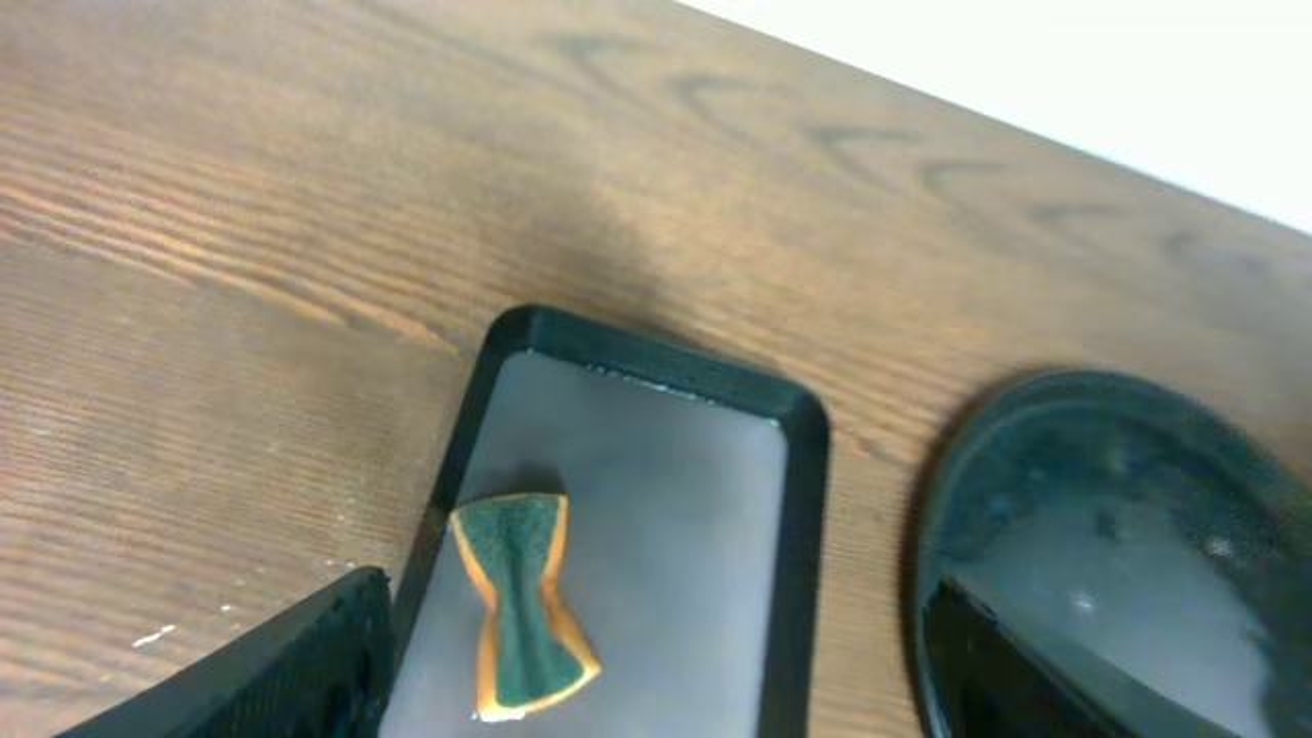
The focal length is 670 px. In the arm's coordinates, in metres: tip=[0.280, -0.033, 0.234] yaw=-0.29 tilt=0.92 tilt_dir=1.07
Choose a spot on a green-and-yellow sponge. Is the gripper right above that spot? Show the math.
Green-and-yellow sponge: pixel (536, 654)
Spot straight below the gripper: (517, 651)
Error right in the image ≈ 0.009 m
Error up in the image ≈ -0.001 m
Image right, in the arm's axes = (cos(yaw), sin(yaw)) = (cos(-0.29), sin(-0.29)) = (0.958, -0.286)
Image up, in the arm's axes = (-sin(yaw), cos(yaw)) = (0.286, 0.958)
Move = error right * image right + error up * image up = 0.009 * (0.958, -0.286) + (-0.001) * (0.286, 0.958) = (0.008, -0.004) m
New position = tip + move = (0.280, -0.033) + (0.008, -0.004) = (0.288, -0.037) m
Length of the move = sqrt(0.008^2 + (-0.004)^2) = 0.009 m
Lined up (within 0.02 m)? 0.009 < 0.02, so yes
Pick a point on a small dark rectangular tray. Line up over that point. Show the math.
Small dark rectangular tray: pixel (611, 419)
Spot straight below the gripper: (517, 651)
Error right in the image ≈ 0.041 m
Error up in the image ≈ 0.120 m
Image right, in the arm's axes = (cos(yaw), sin(yaw)) = (cos(-0.29), sin(-0.29)) = (0.958, -0.286)
Image up, in the arm's axes = (-sin(yaw), cos(yaw)) = (0.286, 0.958)
Move = error right * image right + error up * image up = 0.041 * (0.958, -0.286) + 0.120 * (0.286, 0.958) = (0.074, 0.103) m
New position = tip + move = (0.280, -0.033) + (0.074, 0.103) = (0.354, 0.070) m
Length of the move = sqrt(0.074^2 + 0.103^2) = 0.127 m
Lined up before moving (within 0.02 m)? 0.127 >= 0.02, so no
